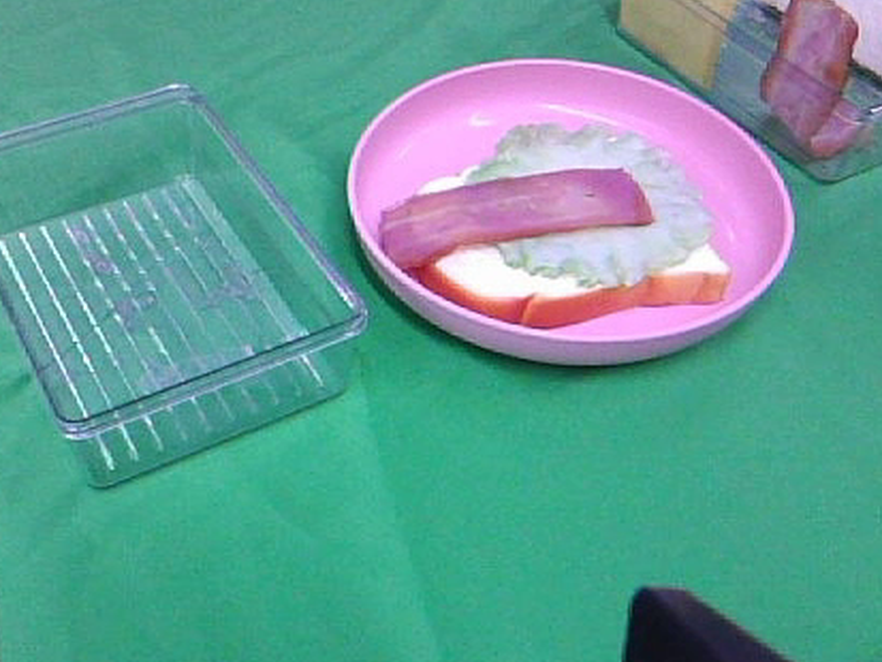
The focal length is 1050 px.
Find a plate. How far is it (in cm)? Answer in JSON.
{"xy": [445, 127], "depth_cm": 57.2}
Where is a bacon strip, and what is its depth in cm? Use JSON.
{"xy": [426, 225], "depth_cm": 50.5}
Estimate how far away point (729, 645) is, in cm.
10.2
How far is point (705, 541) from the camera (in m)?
0.42
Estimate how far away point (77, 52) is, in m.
0.65
